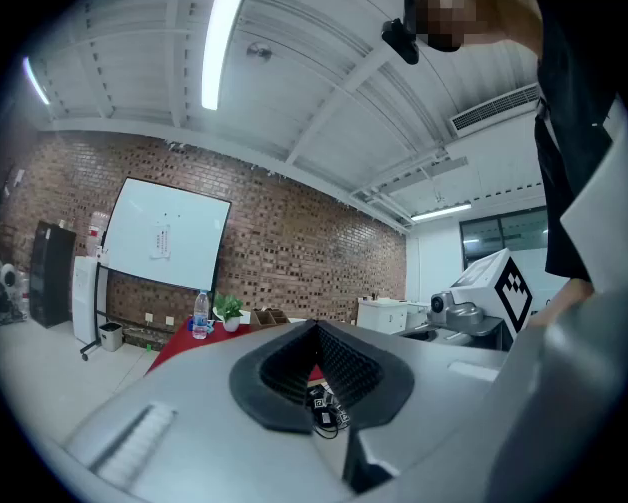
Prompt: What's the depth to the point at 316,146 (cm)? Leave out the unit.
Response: 196.9

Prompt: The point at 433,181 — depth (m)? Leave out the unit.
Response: 2.052

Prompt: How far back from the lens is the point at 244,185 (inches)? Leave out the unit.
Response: 69.9

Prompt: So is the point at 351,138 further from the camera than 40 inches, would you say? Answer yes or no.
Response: Yes

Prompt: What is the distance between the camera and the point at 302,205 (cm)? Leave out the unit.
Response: 220.0

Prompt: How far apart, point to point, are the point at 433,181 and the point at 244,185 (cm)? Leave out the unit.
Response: 300.2

